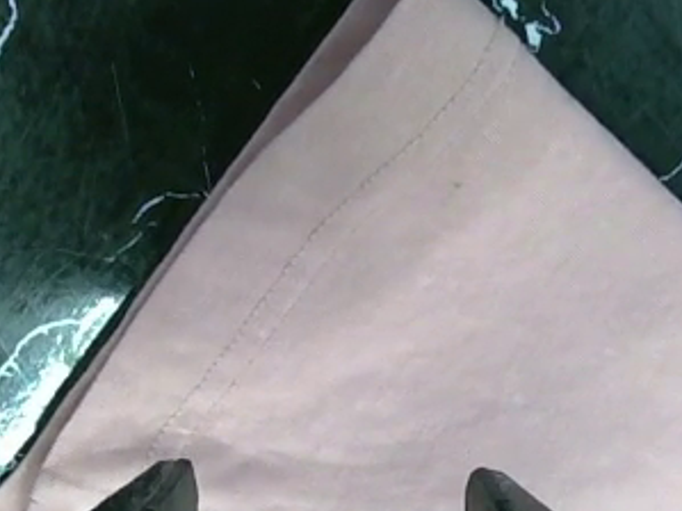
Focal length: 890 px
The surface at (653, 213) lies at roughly 19.6cm from the camera.
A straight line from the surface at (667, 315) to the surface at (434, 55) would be 8.9cm long.
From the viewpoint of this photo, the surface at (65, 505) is 18.6cm away.
